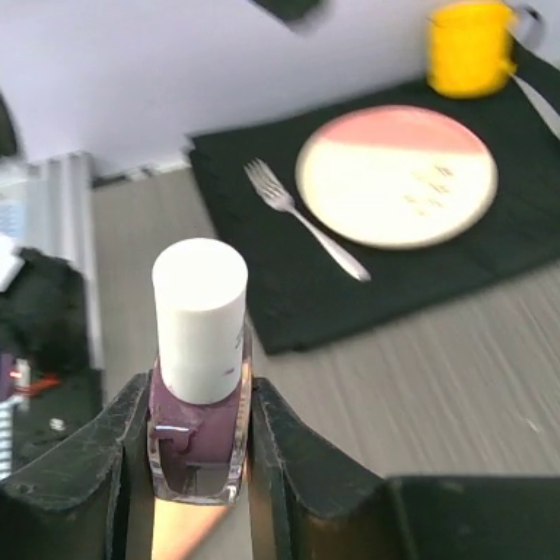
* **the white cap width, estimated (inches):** 0.6
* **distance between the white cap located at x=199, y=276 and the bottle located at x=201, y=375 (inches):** 0.8
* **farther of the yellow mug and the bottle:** yellow mug
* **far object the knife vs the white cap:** knife
